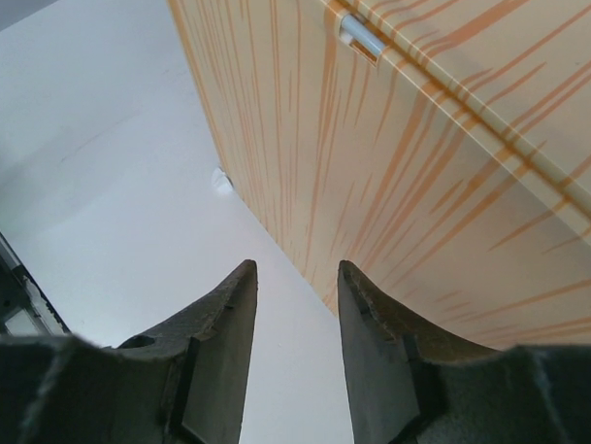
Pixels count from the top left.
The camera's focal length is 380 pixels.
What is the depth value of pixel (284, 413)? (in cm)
34.7 cm.
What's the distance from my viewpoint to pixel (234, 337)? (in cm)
9.3 cm.
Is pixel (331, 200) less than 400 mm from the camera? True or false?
True.
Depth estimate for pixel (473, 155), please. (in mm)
93 mm.
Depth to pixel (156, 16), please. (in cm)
51.7 cm.
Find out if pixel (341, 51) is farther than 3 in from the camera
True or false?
True.
